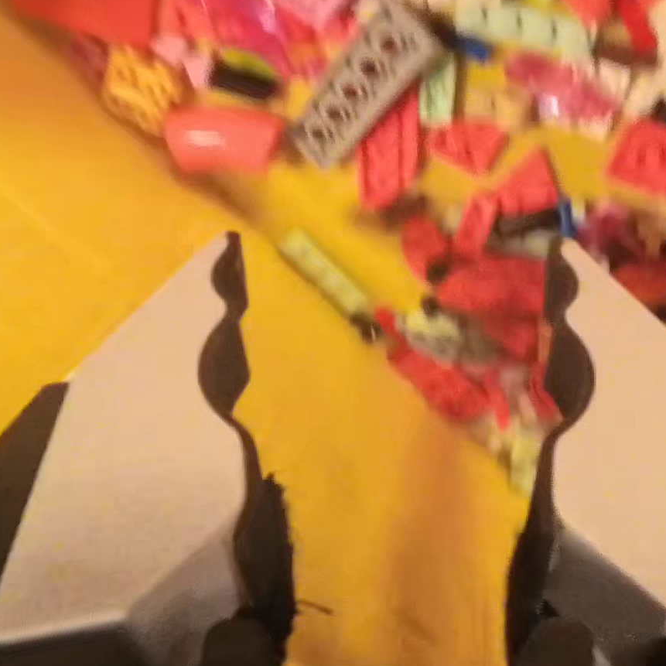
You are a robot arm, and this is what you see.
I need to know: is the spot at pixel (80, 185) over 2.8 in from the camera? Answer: yes
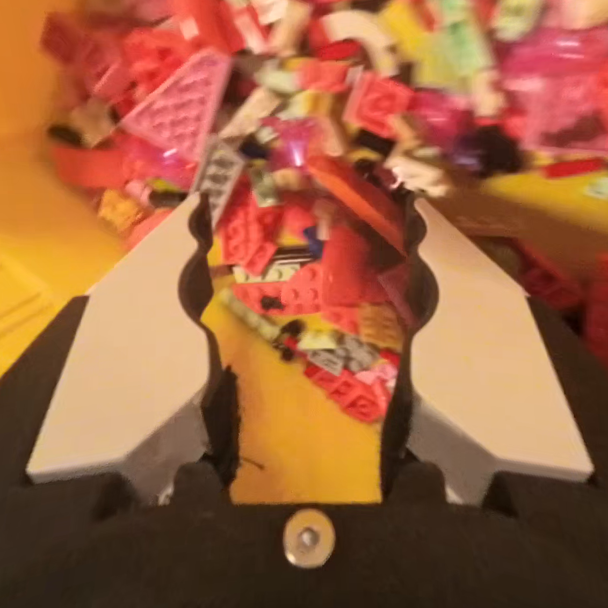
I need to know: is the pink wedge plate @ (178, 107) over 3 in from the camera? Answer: yes
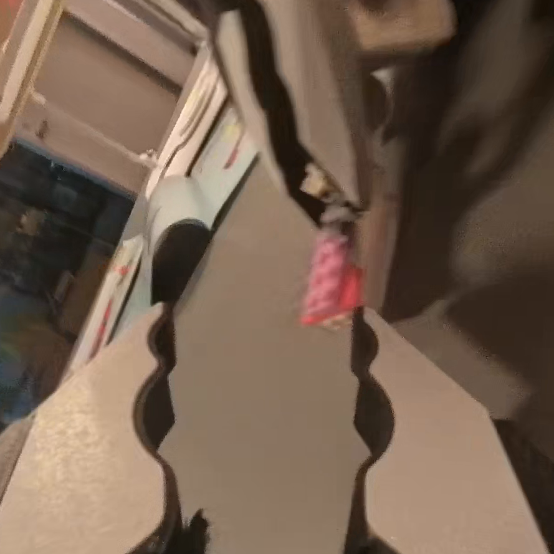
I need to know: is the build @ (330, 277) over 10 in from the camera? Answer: no
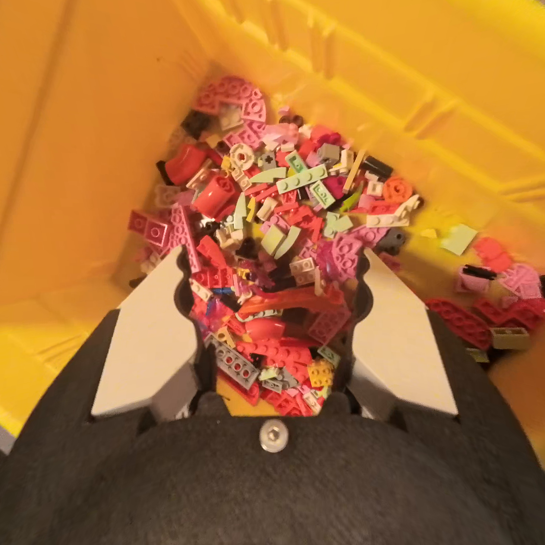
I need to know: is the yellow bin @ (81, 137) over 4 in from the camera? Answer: yes
